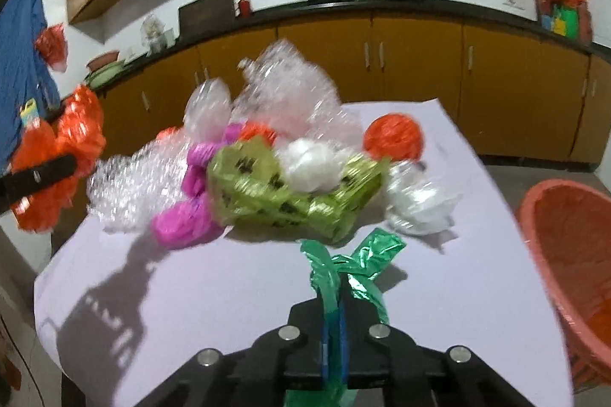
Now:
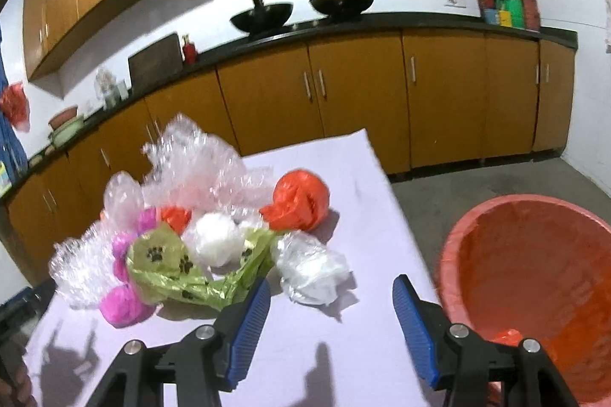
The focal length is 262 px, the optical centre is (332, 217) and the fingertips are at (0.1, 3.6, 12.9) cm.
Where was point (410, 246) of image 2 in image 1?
[499, 199]
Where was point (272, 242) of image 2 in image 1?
[385, 168]
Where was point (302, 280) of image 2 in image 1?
[417, 206]
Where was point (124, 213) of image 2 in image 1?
[209, 122]
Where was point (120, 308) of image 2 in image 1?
[181, 225]
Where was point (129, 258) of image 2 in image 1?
[214, 165]
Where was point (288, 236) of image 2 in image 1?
[404, 164]
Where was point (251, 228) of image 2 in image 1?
[349, 158]
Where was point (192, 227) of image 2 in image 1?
[282, 149]
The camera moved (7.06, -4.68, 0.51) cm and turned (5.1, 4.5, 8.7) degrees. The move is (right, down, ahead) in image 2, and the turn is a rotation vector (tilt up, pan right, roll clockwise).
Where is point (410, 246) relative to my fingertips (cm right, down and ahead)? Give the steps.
In image 1: (499, 199)
Lens distortion: too large to triangulate
Depth ~ 22.5 cm
Right of the camera ~ 7.0 cm
Down from the camera ~ 2.6 cm
Offset = (right, down, depth) - fingertips = (7.0, 2.6, 22.5) - (0.1, 3.6, 12.9) = (6.9, -1.0, 9.6) cm
Would the fingertips close on that exact spot? no
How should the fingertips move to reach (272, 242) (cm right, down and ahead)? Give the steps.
In image 1: (385, 168)
Lens distortion: small
Corrected for the turn = (385, 168) rotated by (-5.1, -4.5, -8.7) degrees = (357, 186)
Shift in x = 357 - 272 = 85 px
Pixels from centre = 357 - 332 = 25 px
Depth = (focal length * move right - pixels from centre * move ahead) / shift = (262 * 7.06 - 25 * 0.51) / 85 = (1849.72 - 12.75) / 85 = 1836.97 / 85 = 21.6 cm
Right of the camera ~ -5.1 cm
Down from the camera ~ 2.2 cm
Offset = (right, down, depth) - fingertips = (-5.1, 2.2, 21.6) - (0.1, 3.6, 12.9) = (-5.2, -1.4, 8.7) cm
Would the fingertips close on that exact spot? no
